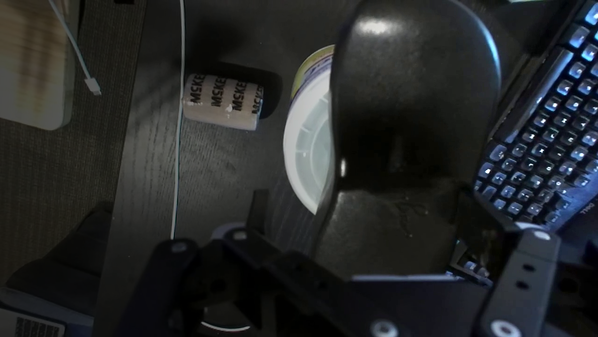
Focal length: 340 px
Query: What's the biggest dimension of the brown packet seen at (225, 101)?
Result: 3.1 inches
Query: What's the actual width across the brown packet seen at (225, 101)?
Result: 2.0 inches
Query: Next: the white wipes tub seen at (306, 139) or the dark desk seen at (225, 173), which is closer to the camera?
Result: The white wipes tub
